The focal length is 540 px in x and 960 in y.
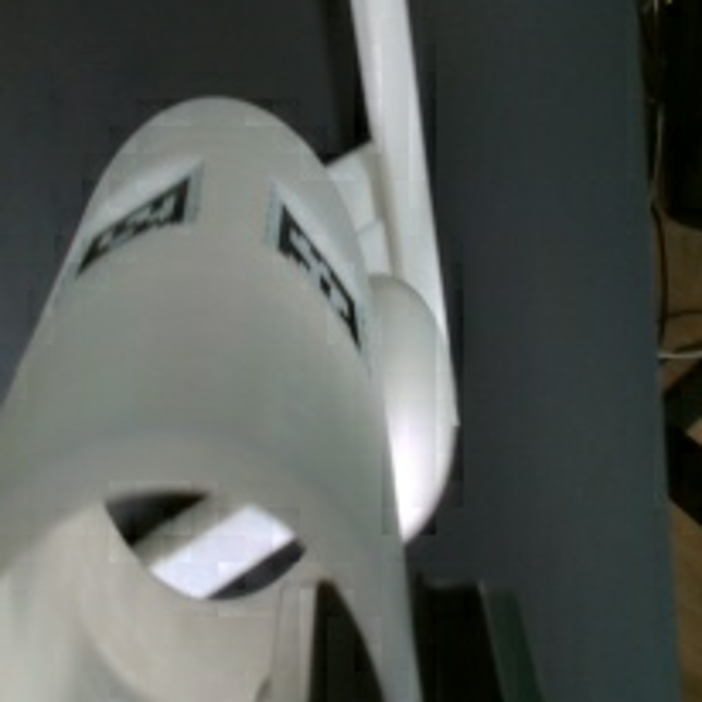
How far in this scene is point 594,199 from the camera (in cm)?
35.5

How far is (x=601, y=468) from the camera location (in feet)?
1.266

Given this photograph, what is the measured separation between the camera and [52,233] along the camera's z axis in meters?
0.283

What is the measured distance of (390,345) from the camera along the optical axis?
19.2 centimetres

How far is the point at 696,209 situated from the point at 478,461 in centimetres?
113.7

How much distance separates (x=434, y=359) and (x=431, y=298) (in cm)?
11.0

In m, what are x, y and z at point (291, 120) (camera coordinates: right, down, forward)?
(-0.033, -0.073, 0.302)

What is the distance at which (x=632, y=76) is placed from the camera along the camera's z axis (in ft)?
1.146

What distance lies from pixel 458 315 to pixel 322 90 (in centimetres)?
11.7

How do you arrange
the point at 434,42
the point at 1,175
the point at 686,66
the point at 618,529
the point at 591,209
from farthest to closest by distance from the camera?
the point at 686,66, the point at 618,529, the point at 591,209, the point at 434,42, the point at 1,175

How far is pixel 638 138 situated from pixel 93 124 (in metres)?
0.334

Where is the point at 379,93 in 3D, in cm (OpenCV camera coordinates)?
(1.5, -7.6, 28.1)

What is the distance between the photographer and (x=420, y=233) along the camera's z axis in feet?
0.975

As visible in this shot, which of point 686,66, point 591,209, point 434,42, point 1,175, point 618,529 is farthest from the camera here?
point 686,66

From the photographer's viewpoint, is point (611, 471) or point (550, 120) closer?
point (550, 120)

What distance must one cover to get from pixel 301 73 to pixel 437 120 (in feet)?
0.274

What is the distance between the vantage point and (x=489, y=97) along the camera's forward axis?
12.88 inches

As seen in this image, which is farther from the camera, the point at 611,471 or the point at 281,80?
the point at 611,471

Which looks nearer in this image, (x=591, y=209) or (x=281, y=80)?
(x=281, y=80)

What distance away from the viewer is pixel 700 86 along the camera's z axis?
1.098m

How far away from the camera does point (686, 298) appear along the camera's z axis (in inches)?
55.60

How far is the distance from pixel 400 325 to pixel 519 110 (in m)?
0.181

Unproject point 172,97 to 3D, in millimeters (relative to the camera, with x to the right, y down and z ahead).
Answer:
(-95, -76, 286)
